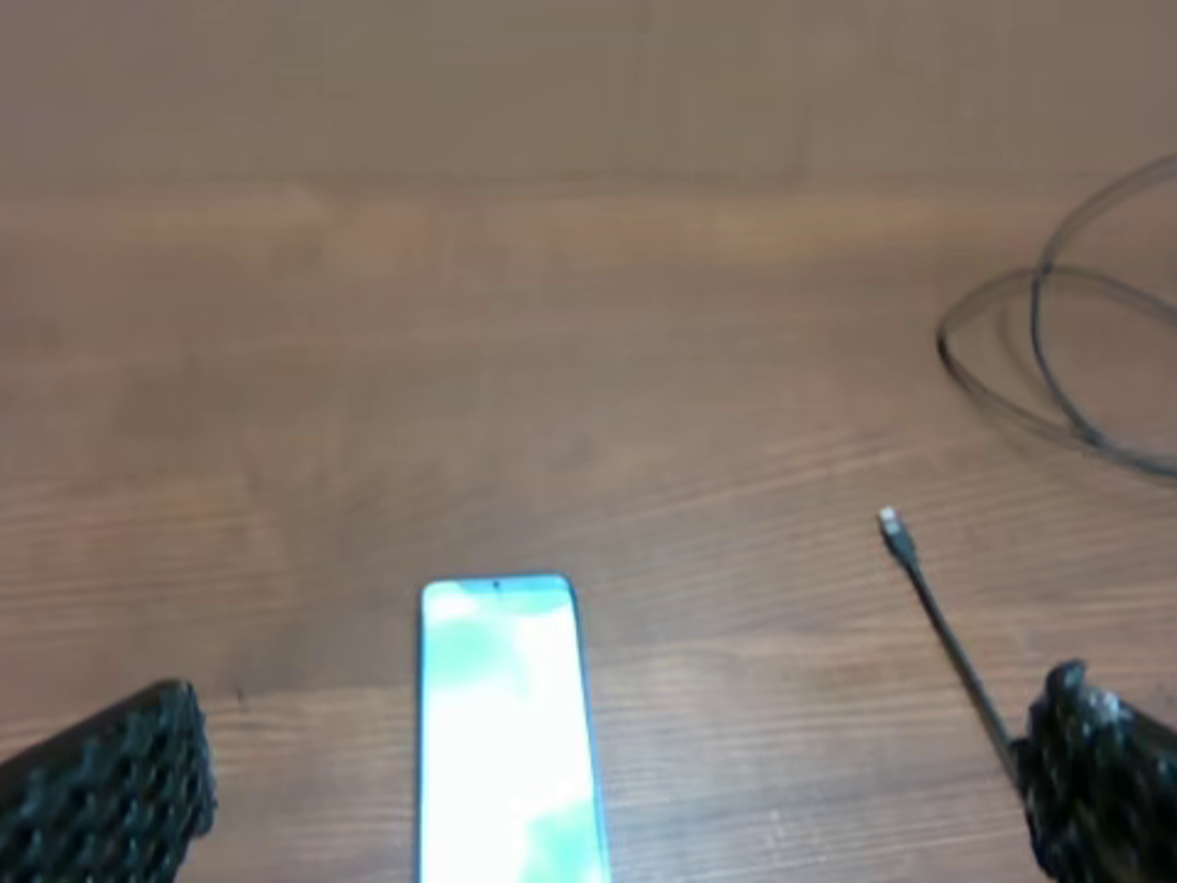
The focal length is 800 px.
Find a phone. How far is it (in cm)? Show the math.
Location: (511, 830)
Edge pixels: (420, 728), (589, 728)
Size in pixels = 589 - 420 = 169 px
Physical size: about 7.5 cm
Depth = focal length * physical size / size in pixels = 800 * 7.5 / 169 = 35.5 cm
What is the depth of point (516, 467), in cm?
44.3
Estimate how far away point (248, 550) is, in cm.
39.6
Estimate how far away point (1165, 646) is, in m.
0.422
